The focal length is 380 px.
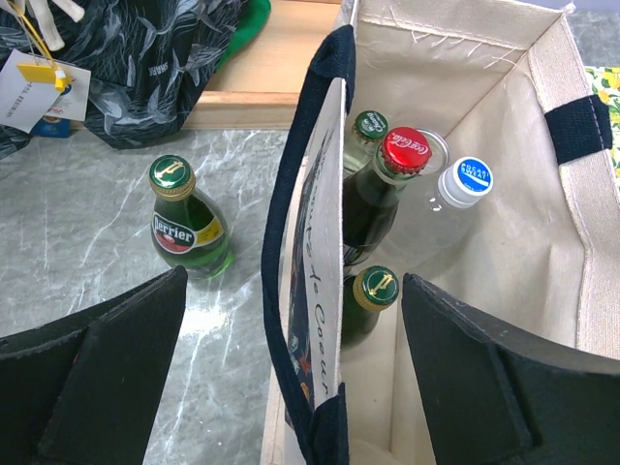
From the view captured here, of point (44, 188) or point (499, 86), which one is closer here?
point (499, 86)

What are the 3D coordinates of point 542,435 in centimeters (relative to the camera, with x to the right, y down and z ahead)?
(3.8, 3.3, 6.2)

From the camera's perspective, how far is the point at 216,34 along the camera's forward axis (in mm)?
444

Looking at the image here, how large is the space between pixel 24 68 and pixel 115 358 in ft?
1.189

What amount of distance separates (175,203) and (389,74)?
0.194m

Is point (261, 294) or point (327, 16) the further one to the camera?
point (327, 16)

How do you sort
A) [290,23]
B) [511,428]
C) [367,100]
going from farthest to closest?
[290,23] > [367,100] > [511,428]

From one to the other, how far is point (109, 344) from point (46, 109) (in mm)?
390

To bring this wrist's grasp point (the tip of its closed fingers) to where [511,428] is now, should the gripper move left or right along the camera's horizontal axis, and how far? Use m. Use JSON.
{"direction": "right", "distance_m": 0.043}

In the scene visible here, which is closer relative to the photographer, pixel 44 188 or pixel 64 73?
pixel 64 73

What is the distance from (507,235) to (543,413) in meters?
0.258

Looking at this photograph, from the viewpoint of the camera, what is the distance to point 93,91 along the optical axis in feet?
1.296

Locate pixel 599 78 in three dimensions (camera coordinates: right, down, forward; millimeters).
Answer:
(468, -251, 604)

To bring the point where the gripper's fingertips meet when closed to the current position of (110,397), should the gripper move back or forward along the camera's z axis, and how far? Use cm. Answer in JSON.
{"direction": "back", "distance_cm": 5.5}

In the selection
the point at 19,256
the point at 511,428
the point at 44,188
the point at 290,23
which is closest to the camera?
the point at 511,428

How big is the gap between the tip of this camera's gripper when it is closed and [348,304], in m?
0.130

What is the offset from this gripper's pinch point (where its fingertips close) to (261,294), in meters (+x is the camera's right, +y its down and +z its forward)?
(-0.045, 0.047, 0.261)

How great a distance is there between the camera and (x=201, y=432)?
35.8 centimetres

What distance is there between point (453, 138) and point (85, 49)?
1.255ft

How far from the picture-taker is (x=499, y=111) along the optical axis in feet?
0.946

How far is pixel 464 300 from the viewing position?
0.336 metres

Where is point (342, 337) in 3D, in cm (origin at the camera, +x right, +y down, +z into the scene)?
(2.7, 8.3, 30.8)

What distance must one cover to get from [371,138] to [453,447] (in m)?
0.242

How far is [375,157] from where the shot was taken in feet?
0.715

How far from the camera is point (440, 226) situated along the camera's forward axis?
29.0cm

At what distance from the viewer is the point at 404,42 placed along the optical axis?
0.266 metres

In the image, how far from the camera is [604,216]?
21.8cm
